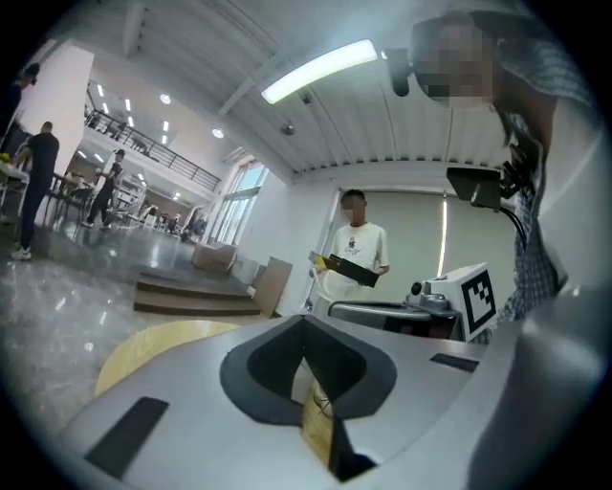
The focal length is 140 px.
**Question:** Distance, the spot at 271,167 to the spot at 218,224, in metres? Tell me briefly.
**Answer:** About 3.29 meters.

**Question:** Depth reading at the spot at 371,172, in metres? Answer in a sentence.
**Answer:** It's about 2.04 meters away.

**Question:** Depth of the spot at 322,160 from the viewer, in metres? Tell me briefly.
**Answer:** 2.36 meters.

